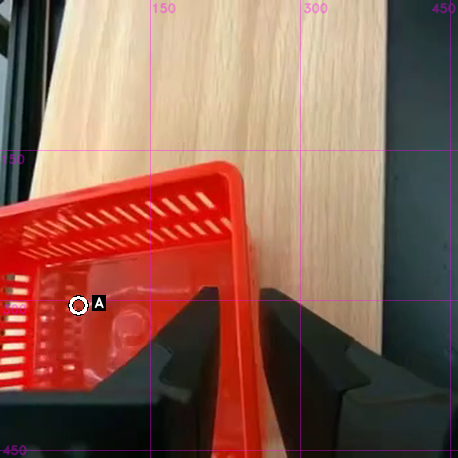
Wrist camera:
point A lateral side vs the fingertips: left
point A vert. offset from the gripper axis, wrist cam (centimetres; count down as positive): 5
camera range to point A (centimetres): 21
